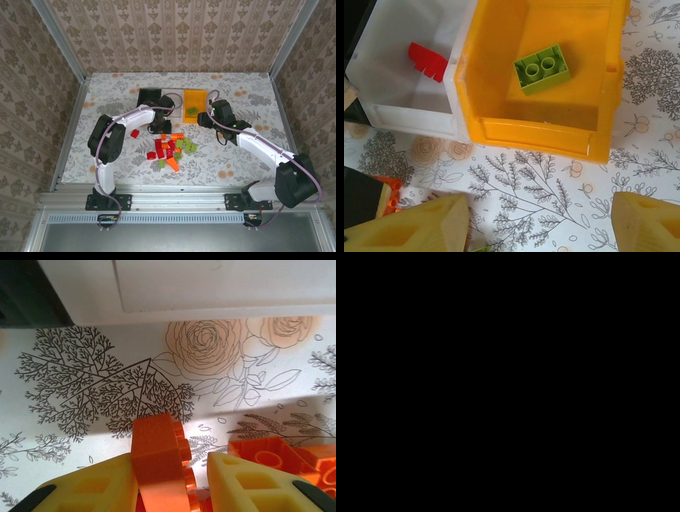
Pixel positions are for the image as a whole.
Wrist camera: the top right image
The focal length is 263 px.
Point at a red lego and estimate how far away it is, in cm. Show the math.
Pixel: (427, 60)
Edges: (421, 72), (432, 50)
Apparent size = √((432 - 421)² + (72 - 50)²) = 25 px
Actual size ≈ 2.6 cm
Depth = focal length × actual size / apparent size = 263 × 2.6 / 25 = 27.4 cm
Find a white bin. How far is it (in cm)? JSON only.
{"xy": [407, 115], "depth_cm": 25.0}
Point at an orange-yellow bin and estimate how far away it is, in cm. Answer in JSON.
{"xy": [541, 136], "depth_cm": 20.7}
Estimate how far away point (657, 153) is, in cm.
21.8
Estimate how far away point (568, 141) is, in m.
0.202
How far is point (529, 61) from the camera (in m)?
0.257
